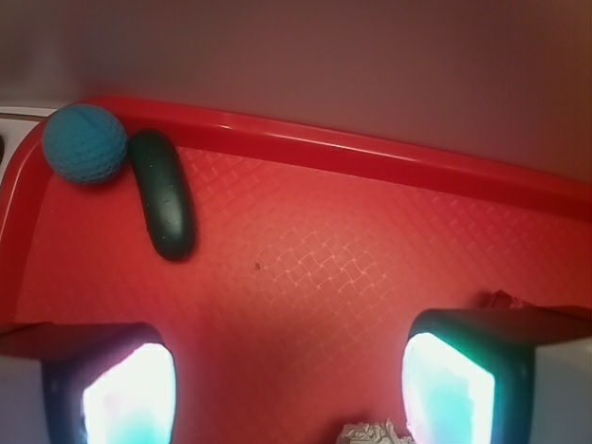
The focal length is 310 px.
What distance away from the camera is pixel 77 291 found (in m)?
0.158

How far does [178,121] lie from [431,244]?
6.21 inches

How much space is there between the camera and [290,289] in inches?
6.66

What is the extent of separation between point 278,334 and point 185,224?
75 mm

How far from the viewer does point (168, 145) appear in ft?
0.535

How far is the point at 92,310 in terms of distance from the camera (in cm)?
15.7

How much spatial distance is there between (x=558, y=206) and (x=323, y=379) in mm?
178

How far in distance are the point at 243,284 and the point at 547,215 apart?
0.632 ft

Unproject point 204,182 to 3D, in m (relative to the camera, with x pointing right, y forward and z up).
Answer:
(-0.052, 0.175, 0.022)

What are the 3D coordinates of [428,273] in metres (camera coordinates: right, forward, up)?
(0.075, 0.178, -0.029)

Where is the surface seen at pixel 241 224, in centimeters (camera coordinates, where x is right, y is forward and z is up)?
(-3.0, 17.2, -0.1)

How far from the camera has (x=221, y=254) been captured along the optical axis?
0.169 meters

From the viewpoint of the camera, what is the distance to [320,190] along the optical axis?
181mm

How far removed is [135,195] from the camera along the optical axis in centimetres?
16.9

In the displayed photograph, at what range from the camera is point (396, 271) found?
0.580ft

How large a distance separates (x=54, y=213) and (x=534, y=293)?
0.284 meters

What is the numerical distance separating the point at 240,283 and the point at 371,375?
0.281 ft

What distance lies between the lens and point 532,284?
0.184 meters
